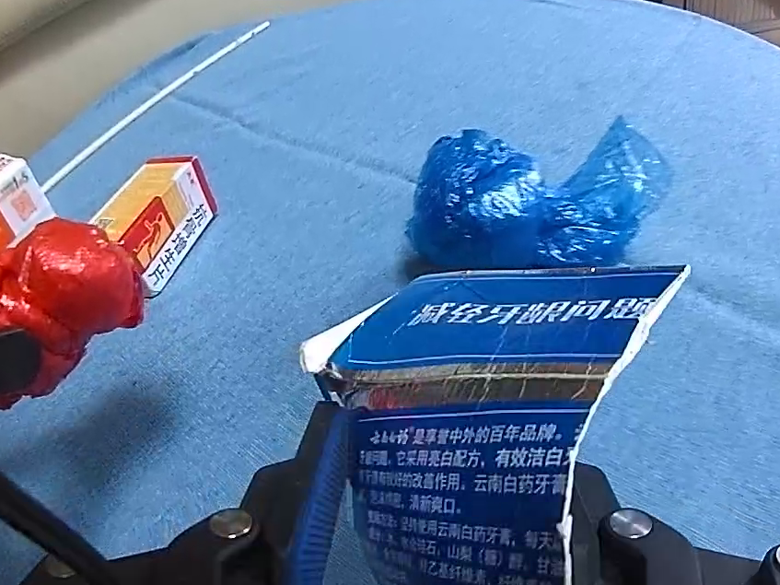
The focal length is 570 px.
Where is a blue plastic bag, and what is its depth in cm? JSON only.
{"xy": [486, 210], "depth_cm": 24.7}
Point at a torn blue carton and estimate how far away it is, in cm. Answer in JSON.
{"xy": [471, 380], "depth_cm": 9.5}
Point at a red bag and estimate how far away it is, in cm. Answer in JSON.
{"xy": [67, 285], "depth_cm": 13.9}
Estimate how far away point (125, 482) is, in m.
0.22
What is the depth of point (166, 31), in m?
0.65
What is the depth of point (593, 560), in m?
0.07
